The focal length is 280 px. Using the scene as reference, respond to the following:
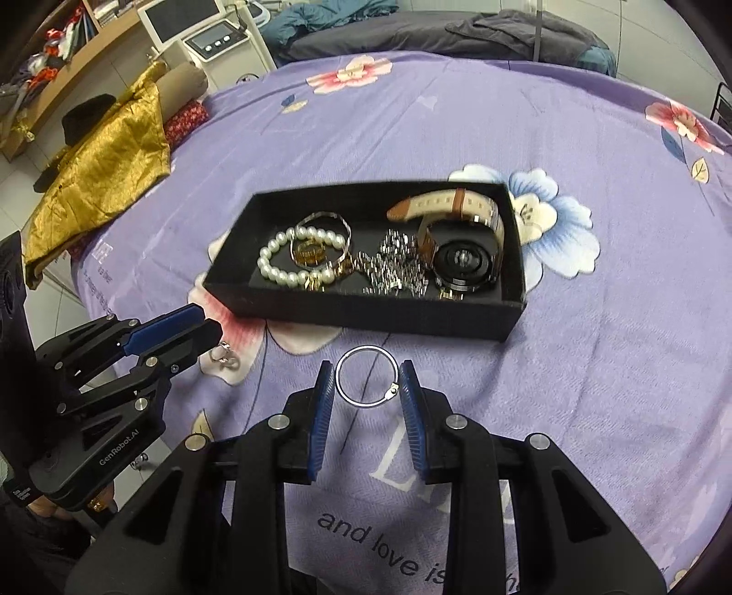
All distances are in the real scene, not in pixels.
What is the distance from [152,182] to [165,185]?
0.055 metres

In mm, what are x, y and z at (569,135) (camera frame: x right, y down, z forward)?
(229, -181, 213)

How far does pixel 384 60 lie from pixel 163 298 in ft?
1.794

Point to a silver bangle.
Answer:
[320, 220]

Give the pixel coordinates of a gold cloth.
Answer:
[105, 174]

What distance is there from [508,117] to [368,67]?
12.79 inches

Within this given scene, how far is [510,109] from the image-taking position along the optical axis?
25.9cm

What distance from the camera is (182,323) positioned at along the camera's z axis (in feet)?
0.503

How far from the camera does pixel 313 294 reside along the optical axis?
0.484ft

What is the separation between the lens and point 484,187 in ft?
0.542

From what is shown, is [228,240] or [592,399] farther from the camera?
[228,240]

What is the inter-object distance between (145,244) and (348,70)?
19.07 inches

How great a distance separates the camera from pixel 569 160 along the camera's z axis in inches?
7.83

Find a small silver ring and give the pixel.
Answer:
(228,358)

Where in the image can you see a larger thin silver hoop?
(366, 376)

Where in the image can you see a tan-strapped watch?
(461,261)

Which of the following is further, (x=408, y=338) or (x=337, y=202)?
(x=337, y=202)

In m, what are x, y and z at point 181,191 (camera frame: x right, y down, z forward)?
(-0.285, -0.163, 0.348)

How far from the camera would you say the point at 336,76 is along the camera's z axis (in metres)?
0.428

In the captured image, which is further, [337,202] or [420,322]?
[337,202]

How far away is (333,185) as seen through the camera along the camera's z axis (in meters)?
0.193

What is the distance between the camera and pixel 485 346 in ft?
0.501

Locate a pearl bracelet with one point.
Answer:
(279, 273)
